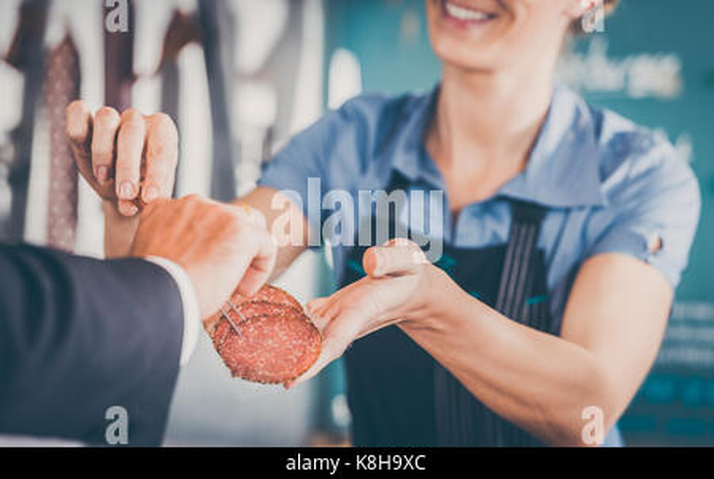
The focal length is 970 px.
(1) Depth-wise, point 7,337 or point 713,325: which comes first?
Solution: Point 7,337
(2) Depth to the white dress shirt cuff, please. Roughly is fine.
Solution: 807 millimeters
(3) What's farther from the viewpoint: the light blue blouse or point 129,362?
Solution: The light blue blouse
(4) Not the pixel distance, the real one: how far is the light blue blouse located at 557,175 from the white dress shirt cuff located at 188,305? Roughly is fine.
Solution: 457 millimeters
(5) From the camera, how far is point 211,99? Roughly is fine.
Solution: 1132 millimeters
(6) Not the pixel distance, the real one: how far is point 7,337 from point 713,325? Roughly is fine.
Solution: 1028 millimeters
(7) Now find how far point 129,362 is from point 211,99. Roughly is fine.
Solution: 436 millimeters
